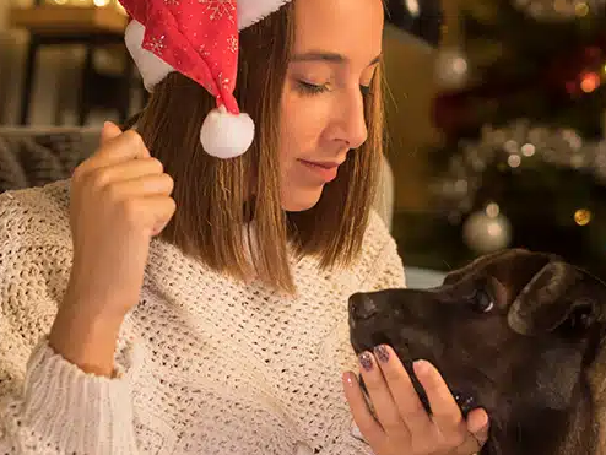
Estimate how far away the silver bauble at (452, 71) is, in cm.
328.5
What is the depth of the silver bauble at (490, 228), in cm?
305.7
